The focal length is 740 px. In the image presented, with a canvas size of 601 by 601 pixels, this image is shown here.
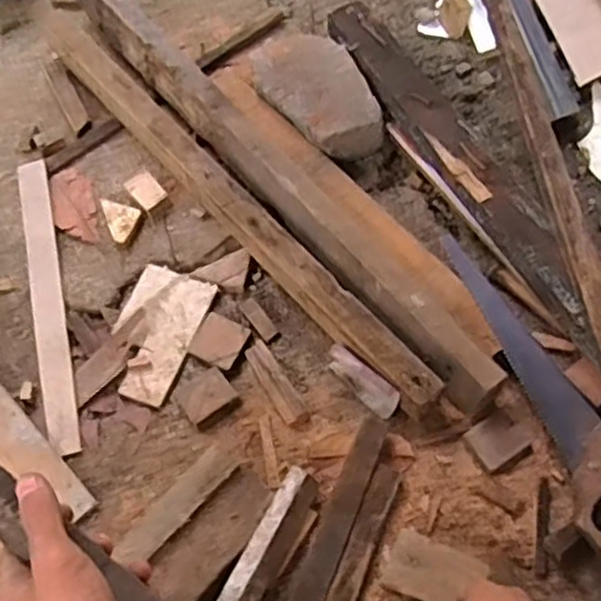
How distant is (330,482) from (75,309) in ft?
1.306

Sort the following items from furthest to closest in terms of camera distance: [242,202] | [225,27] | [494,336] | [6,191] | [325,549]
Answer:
[225,27] > [6,191] > [242,202] > [494,336] > [325,549]

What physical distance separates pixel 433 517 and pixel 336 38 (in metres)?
0.662

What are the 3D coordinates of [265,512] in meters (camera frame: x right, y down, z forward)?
(-0.037, 0.227, 0.781)

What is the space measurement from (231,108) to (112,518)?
1.805 ft

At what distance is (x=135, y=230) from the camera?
100.2cm

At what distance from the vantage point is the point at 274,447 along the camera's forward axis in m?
0.854

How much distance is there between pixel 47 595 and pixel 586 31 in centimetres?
101.3

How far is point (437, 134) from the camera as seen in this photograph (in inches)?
37.51

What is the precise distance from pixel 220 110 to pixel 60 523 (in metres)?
0.714

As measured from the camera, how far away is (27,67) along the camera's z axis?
1173mm

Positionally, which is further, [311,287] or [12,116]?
[12,116]

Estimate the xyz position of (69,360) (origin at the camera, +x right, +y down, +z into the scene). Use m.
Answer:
(-0.288, 0.075, 0.925)

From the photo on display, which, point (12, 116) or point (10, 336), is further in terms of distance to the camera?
point (12, 116)

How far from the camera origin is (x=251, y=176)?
990mm

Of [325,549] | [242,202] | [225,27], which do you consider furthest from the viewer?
[225,27]

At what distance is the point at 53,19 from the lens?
1.135 m

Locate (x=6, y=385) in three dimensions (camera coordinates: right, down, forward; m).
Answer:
(-0.362, 0.105, 0.914)

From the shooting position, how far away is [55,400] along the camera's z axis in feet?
2.961

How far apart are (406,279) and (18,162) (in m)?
0.588

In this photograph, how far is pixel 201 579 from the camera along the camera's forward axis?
760 millimetres

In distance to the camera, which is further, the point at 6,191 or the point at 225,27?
the point at 225,27

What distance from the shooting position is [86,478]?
85.4 cm
